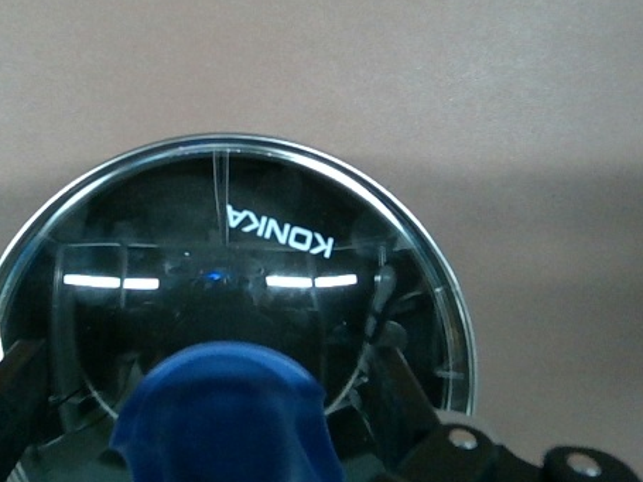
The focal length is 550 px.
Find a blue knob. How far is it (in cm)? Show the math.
Pixel: (225, 426)
Edge pixels: (118, 422), (324, 422)
Apparent size = 324 − 118 = 206 px
Actual size ≈ 5.3 cm
Depth = focal length × actual size / apparent size = 550 × 5.3 / 206 = 14.2 cm
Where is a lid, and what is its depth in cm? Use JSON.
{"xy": [192, 241], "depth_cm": 18.6}
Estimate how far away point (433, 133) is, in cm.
27.2
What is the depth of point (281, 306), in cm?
18.4
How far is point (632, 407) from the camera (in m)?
0.28
